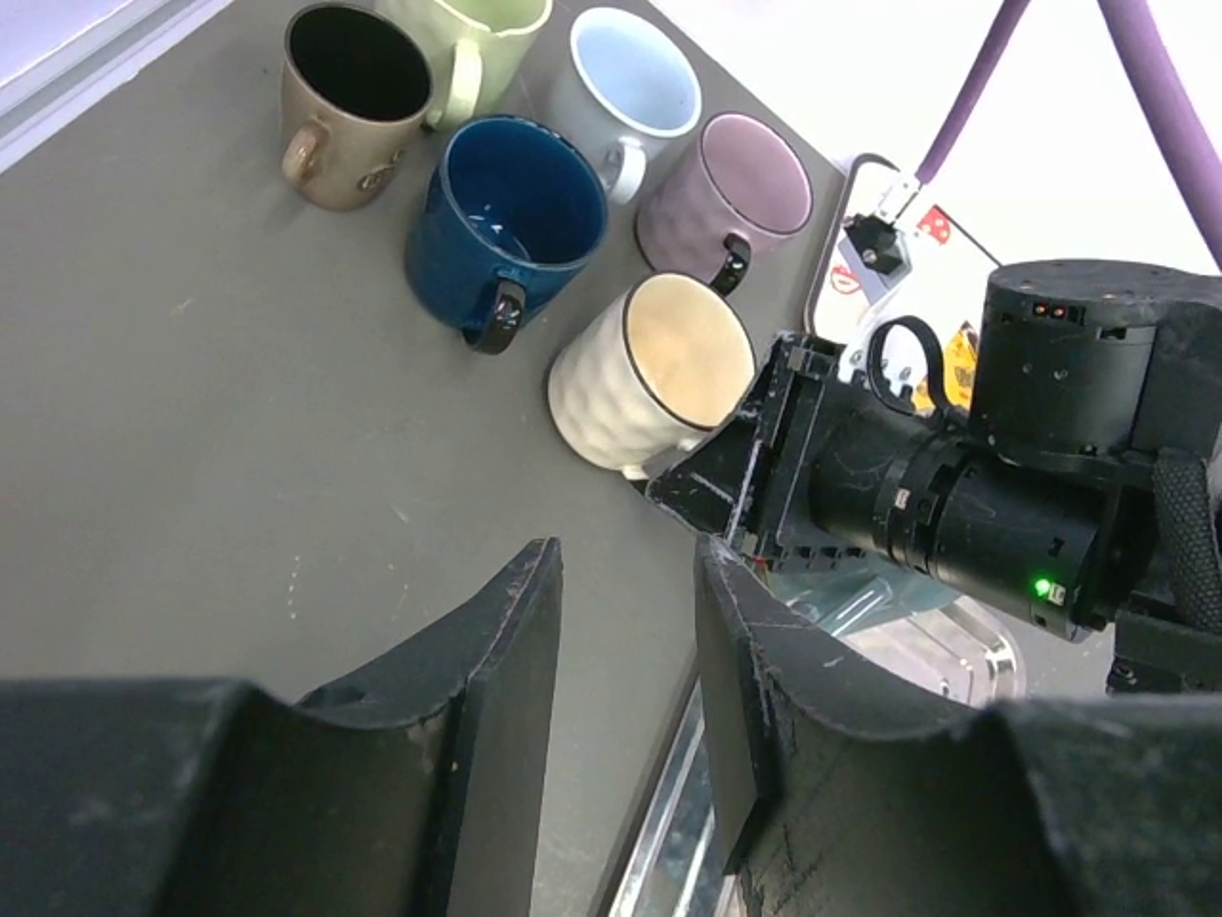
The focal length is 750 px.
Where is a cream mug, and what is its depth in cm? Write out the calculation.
Position in the image: (659, 367)
Edges: (572, 449), (729, 306)
Apparent size = √((729 − 572)² + (449 − 306)²) = 212 px
Physical size ≈ 11.7 cm
Distance = focal length × physical size / apparent size = 750 × 11.7 / 212 = 41.4 cm
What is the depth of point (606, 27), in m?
0.429
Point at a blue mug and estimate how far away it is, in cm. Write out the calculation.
Position in the image: (510, 224)
Edges: (422, 302), (571, 145)
Apparent size = √((571 − 422)² + (302 − 145)²) = 216 px
Physical size ≈ 11.5 cm
Distance = focal length × physical size / apparent size = 750 × 11.5 / 216 = 39.9 cm
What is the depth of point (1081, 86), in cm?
58.2
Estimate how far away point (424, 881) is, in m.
0.062
